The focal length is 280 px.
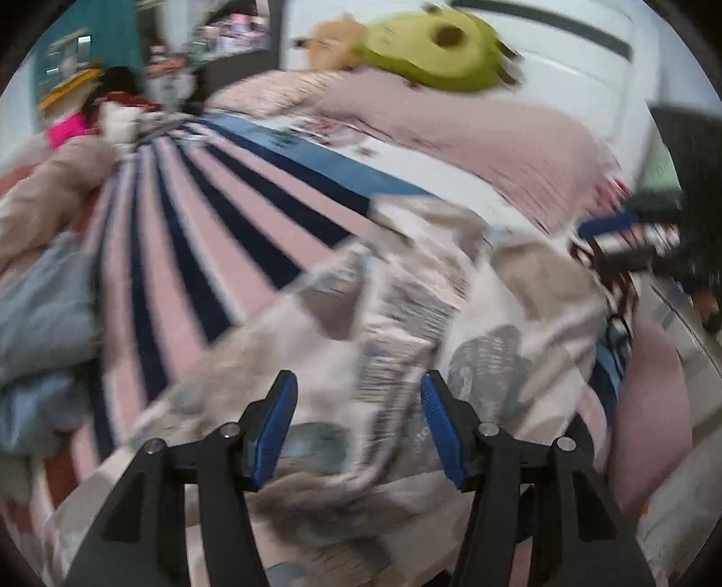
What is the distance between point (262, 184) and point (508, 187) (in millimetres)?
349

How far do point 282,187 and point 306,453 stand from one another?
335mm

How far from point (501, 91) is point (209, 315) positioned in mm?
752

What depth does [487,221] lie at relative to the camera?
296mm

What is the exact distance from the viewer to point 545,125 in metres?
0.33

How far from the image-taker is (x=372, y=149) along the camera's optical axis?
1.422 feet

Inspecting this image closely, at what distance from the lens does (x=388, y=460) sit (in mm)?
131

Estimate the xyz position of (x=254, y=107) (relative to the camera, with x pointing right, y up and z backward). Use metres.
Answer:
(-0.318, 0.562, -0.656)

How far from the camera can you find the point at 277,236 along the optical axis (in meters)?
0.28

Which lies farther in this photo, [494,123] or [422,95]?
[422,95]

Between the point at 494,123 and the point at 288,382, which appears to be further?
the point at 494,123

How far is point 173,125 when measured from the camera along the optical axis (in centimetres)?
119.7

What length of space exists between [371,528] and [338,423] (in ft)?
0.21

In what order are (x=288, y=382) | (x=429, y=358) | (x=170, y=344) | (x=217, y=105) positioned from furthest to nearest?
(x=217, y=105) > (x=170, y=344) > (x=429, y=358) > (x=288, y=382)

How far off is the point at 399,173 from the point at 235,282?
274 mm

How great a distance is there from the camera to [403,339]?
167mm

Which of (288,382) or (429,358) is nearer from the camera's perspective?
(288,382)

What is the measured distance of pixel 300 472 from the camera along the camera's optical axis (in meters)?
0.12

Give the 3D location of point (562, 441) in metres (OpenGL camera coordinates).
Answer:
(0.062, -0.044, -0.059)

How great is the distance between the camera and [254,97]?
667 millimetres

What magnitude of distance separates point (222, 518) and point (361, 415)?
113mm

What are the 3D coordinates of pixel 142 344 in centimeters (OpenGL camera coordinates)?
(-19.3, -4.3, -18.6)

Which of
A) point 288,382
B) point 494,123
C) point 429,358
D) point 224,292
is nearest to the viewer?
point 288,382
